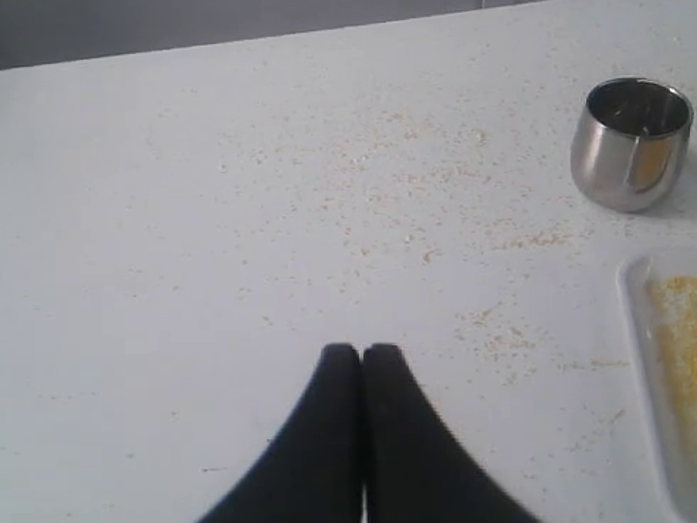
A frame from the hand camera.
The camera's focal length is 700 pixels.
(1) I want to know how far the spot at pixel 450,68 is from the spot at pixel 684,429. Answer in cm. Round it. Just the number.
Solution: 38
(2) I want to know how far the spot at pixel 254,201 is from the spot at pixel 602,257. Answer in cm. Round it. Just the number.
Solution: 26
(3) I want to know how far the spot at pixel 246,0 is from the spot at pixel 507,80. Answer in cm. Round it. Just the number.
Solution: 59
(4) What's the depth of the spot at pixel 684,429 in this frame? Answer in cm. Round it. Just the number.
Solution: 39
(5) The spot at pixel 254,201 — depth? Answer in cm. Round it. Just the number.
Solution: 55
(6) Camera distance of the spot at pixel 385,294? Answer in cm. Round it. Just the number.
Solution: 48
